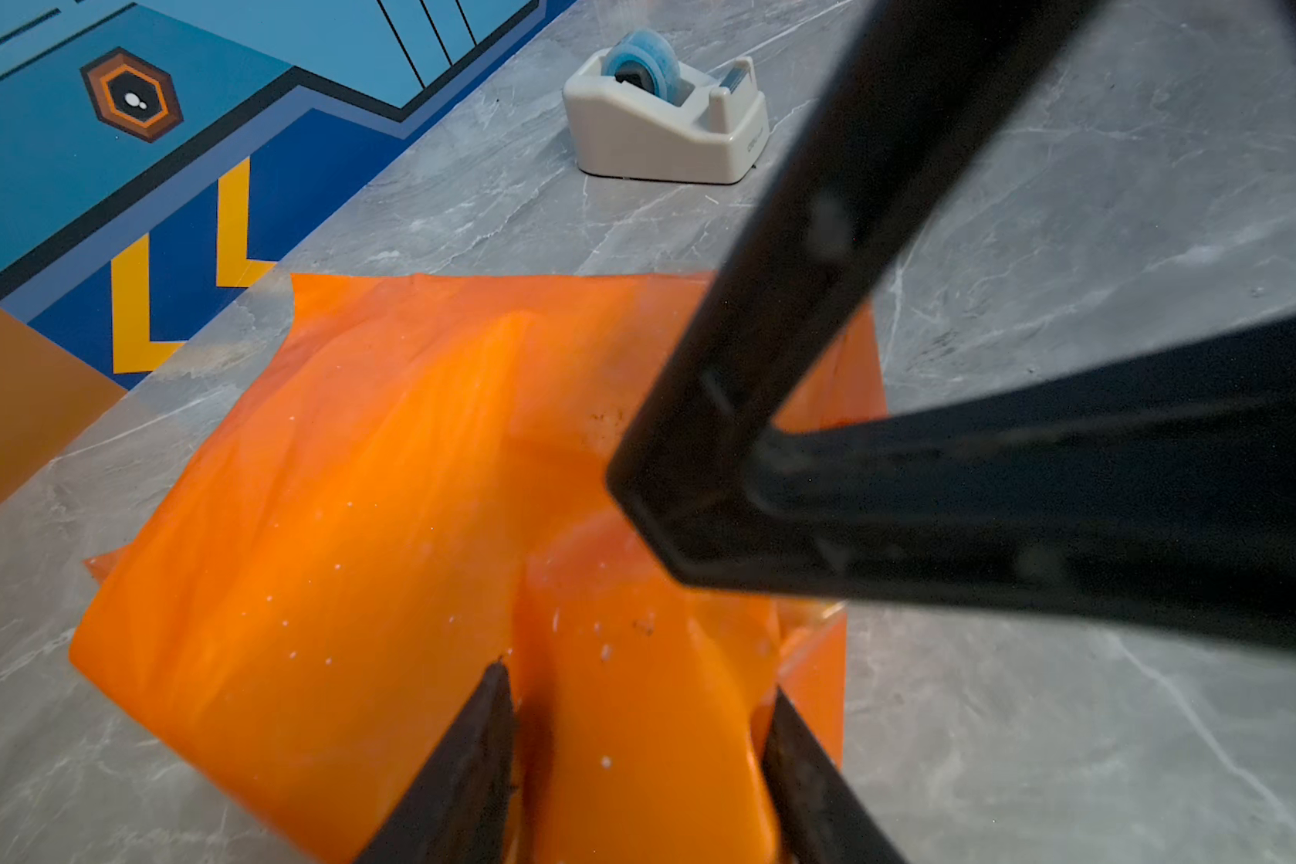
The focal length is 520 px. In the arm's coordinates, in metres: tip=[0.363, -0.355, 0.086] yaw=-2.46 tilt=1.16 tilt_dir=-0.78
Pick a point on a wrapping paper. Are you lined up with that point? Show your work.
Wrapping paper: at (356, 508)
Where the gripper would land if lowered vertically: (632, 694)
Gap right in the picture ≈ -0.065 m
Gap up in the picture ≈ 0.039 m
Picture right, in the arm's axes = (cos(yaw), sin(yaw)) = (cos(-2.46), sin(-2.46)) = (-0.777, -0.630)
Picture up, in the arm's axes = (-sin(yaw), cos(yaw)) = (0.630, -0.777)
Move = gap right × picture right + gap up × picture up = -0.065 × (-0.777, -0.630) + 0.039 × (0.630, -0.777) = (0.075, 0.011) m
Target = tip + move = (0.363, -0.355) + (0.075, 0.011) = (0.438, -0.344) m
Length of the move = √(0.075² + 0.011²) = 0.076 m
Lined up (within 0.02 m)? 0.076 ≥ 0.02, so no
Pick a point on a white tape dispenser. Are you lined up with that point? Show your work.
White tape dispenser: at (663, 119)
Where the gripper would land if lowered vertically: (632, 694)
Gap right in the picture ≈ 0.011 m
Gap up in the picture ≈ 0.276 m
Picture right, in the arm's axes = (cos(yaw), sin(yaw)) = (cos(-2.46), sin(-2.46)) = (-0.777, -0.630)
Picture up, in the arm's axes = (-sin(yaw), cos(yaw)) = (0.630, -0.777)
Move = gap right × picture right + gap up × picture up = 0.011 × (-0.777, -0.630) + 0.276 × (0.630, -0.777) = (0.165, -0.221) m
Target = tip + move = (0.363, -0.355) + (0.165, -0.221) = (0.528, -0.576) m
Length of the move = √(0.165² + (-0.221)²) = 0.276 m
Lined up (within 0.02 m)? 0.276 ≥ 0.02, so no
